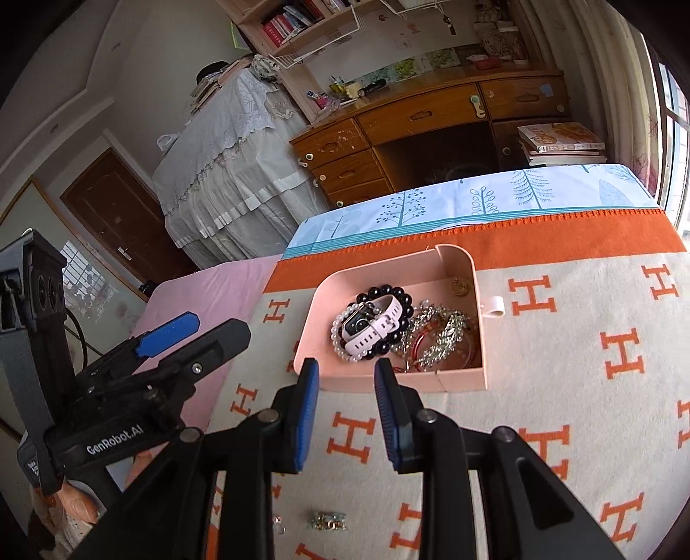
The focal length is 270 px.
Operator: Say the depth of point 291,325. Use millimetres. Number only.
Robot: 363
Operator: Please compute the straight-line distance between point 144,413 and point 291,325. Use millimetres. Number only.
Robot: 291
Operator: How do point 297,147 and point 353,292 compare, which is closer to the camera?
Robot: point 353,292
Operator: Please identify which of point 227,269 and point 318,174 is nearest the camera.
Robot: point 227,269
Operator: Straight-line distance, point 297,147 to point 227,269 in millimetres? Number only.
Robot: 622
